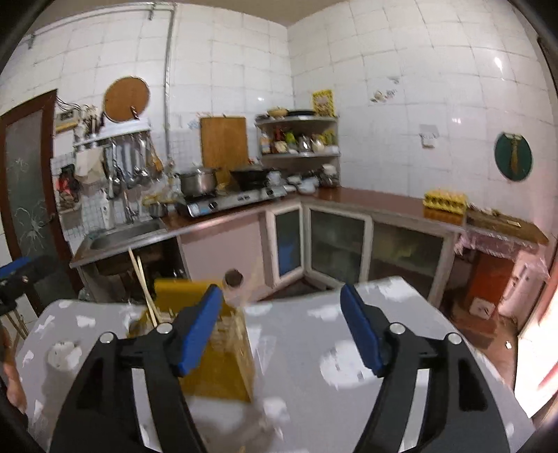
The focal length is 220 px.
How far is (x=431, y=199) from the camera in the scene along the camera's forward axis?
3.566 ft

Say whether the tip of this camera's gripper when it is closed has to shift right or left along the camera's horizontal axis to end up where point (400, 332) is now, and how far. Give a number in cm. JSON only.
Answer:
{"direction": "right", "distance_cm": 4.6}

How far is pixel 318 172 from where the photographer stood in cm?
195.0

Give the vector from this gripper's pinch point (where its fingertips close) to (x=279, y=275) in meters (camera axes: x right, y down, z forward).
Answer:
(-0.005, 0.309, 1.450)

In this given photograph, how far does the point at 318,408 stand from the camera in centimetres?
21.7

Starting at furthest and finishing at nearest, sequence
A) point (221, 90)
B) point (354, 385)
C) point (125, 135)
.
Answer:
point (221, 90), point (125, 135), point (354, 385)

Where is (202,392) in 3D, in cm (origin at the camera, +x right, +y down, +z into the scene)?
(-11.1, 23.4, 22.6)

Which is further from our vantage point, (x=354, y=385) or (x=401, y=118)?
(x=401, y=118)

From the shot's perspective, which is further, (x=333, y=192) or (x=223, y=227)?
(x=333, y=192)

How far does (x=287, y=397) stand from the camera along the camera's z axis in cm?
24.0

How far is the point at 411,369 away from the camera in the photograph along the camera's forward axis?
0.162 feet

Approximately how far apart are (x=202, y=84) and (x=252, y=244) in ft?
4.419

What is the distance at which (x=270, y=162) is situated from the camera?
1.968 meters

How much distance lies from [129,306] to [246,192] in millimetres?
1020

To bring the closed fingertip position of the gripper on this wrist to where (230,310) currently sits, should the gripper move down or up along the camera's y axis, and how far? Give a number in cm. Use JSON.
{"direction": "down", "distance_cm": 7.0}

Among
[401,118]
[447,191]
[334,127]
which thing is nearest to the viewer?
[447,191]

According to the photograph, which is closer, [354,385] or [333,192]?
[354,385]

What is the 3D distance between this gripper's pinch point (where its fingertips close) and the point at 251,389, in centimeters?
23.0

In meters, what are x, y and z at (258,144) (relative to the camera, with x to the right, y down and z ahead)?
(-0.197, -0.777, 1.866)

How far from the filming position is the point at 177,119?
4.387ft

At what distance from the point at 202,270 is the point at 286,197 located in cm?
77.2

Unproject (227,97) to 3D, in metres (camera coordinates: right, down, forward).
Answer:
(-0.446, -1.128, 1.551)

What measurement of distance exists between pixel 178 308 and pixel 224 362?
0.111 m

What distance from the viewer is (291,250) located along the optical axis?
160.7 centimetres

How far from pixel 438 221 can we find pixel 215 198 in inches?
48.72

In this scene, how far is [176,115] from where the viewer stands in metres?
1.325

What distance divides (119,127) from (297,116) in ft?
4.598
